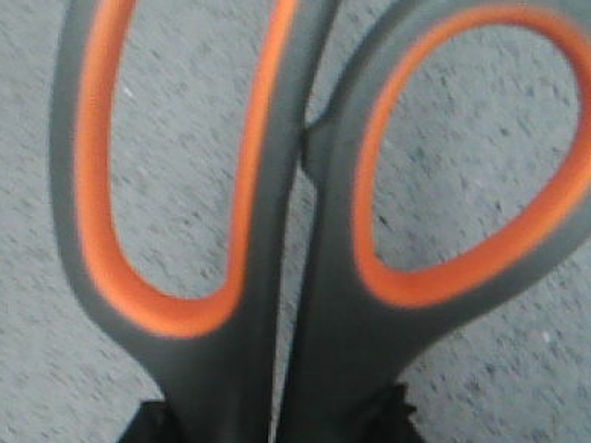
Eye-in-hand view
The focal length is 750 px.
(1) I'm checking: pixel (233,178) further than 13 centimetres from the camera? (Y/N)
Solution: Y.
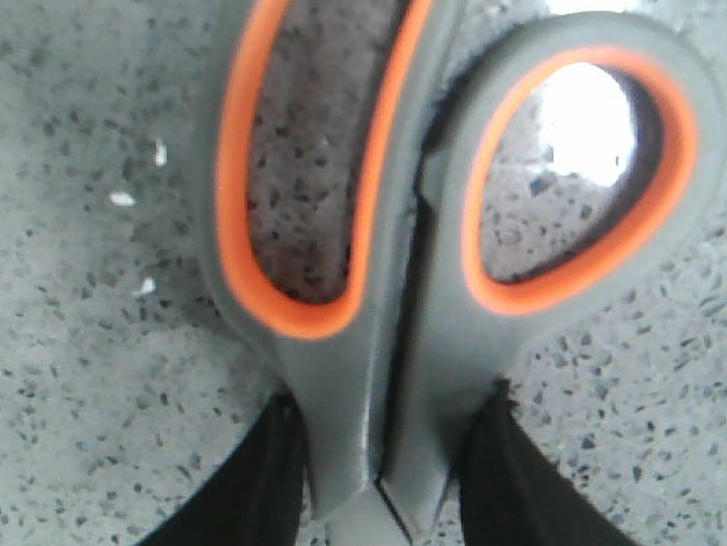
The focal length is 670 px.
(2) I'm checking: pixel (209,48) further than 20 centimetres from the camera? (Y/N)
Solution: N.
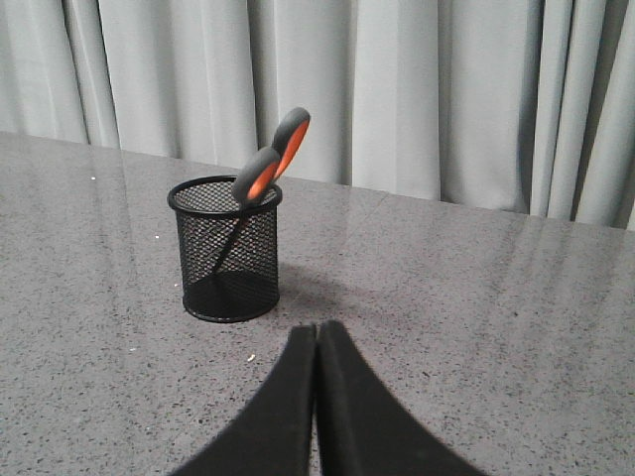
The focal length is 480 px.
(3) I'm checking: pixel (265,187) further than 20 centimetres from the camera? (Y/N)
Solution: Y.
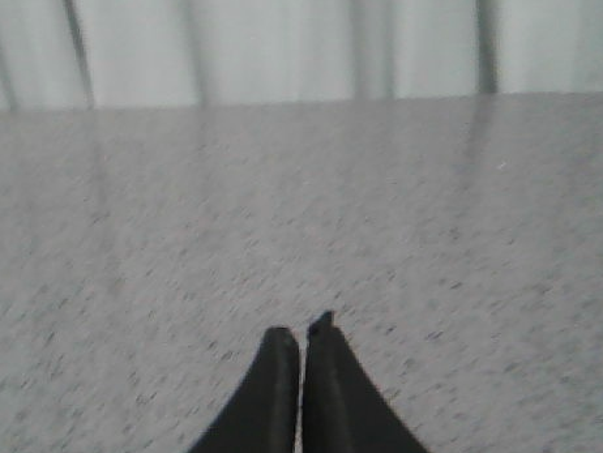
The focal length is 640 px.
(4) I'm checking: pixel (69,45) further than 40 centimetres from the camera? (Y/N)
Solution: Y.
